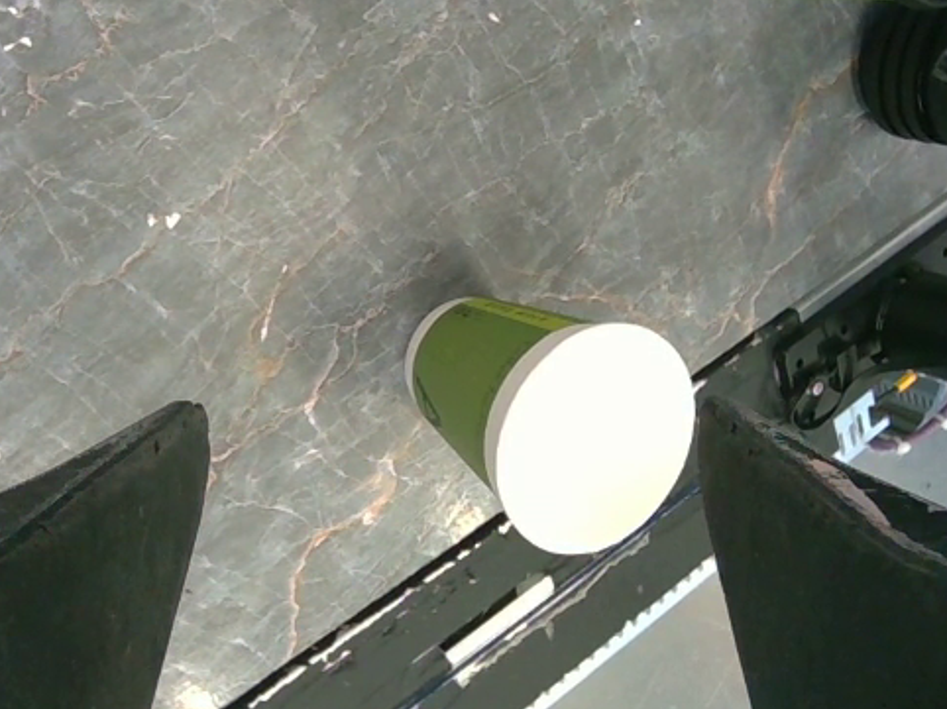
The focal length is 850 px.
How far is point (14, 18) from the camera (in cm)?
28.8
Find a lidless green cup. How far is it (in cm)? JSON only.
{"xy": [558, 427], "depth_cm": 30.1}
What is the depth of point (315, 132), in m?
0.347
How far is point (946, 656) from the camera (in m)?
0.073
